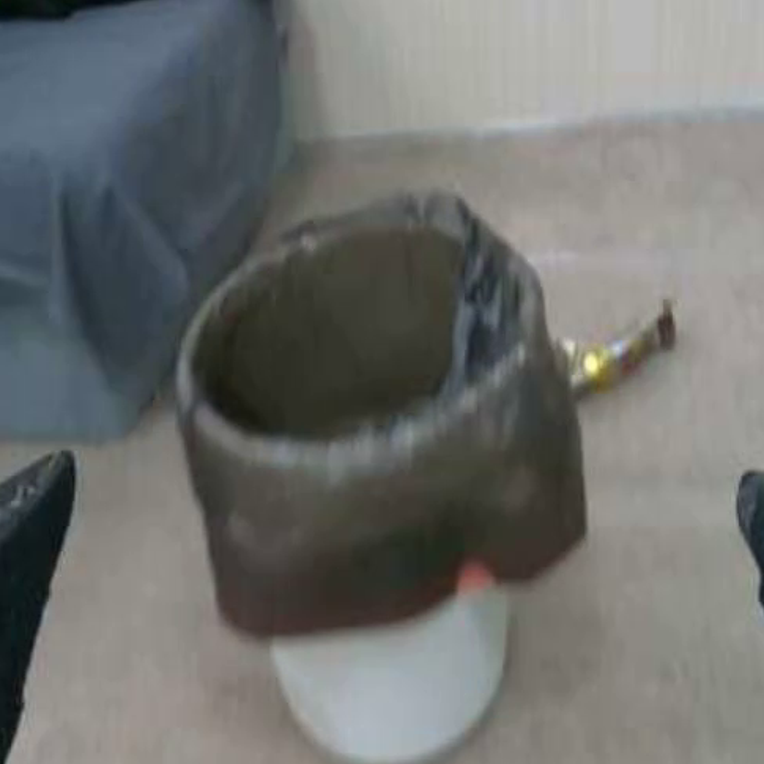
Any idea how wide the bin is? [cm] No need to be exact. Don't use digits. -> twenty-five centimetres
